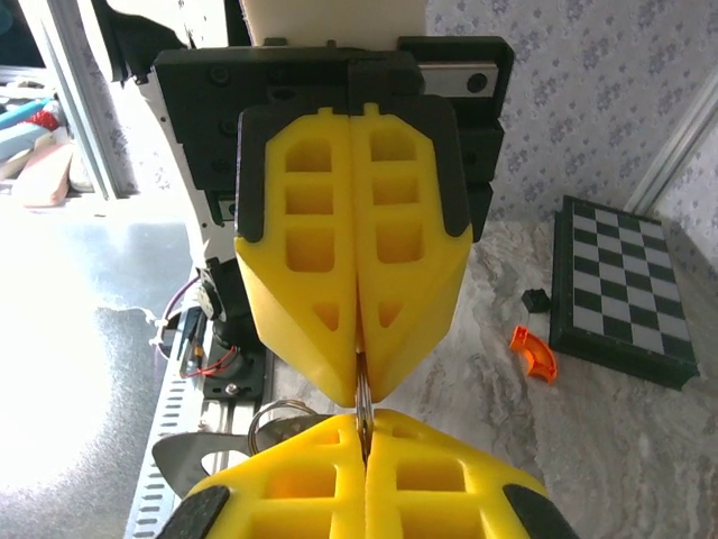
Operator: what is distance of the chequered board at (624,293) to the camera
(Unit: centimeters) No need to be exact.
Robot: Around 66 cm
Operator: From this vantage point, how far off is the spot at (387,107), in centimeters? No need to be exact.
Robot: Around 11 cm
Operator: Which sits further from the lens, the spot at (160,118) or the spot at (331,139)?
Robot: The spot at (160,118)
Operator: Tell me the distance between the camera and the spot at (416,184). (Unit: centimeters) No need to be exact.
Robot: Around 10 cm
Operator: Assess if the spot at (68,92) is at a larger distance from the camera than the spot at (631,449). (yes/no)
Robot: Yes
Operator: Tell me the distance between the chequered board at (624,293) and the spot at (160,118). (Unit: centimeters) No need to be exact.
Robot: Around 66 cm
